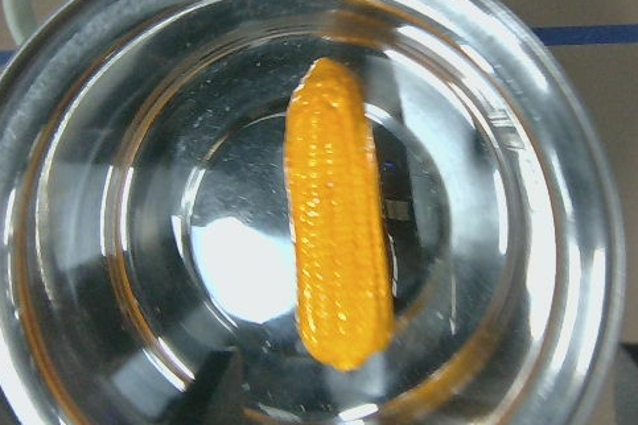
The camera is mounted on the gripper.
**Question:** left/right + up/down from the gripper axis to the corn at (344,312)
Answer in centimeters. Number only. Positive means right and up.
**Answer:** [-2.6, -2.1]

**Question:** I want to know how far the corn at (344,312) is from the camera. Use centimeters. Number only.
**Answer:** 25.2

